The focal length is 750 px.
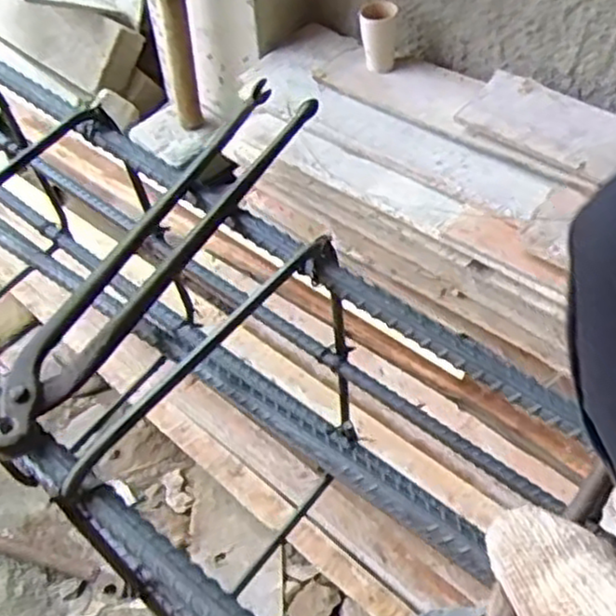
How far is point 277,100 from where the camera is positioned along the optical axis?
1588 millimetres

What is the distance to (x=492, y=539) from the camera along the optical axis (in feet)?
0.770

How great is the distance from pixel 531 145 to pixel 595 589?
1.200m

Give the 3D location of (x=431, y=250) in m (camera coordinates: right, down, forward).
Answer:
(0.227, -0.105, 1.372)

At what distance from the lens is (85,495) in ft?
0.995

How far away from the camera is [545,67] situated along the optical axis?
1407 millimetres

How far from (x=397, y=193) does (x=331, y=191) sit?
142 mm

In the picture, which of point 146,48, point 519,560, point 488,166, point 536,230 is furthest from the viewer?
point 146,48

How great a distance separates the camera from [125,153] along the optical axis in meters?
0.417

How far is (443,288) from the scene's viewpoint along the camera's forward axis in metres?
1.429

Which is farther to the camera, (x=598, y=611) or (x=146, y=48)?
(x=146, y=48)

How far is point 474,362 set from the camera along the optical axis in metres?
0.324

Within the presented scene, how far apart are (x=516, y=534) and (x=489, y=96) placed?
50.53 inches

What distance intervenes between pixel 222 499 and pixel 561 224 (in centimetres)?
78.4

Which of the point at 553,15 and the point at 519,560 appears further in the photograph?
the point at 553,15

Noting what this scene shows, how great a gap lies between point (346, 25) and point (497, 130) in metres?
0.519

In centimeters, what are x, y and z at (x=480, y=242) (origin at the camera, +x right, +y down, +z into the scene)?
(29.7, -11.3, 128.1)

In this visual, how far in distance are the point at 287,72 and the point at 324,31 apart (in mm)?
156

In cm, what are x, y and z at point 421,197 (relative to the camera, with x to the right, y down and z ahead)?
(20.8, -20.3, 136.8)

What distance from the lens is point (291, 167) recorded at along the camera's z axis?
1.498m

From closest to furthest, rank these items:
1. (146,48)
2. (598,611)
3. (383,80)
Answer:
(598,611) → (383,80) → (146,48)

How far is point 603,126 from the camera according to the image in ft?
4.154

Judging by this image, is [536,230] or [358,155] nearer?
[536,230]
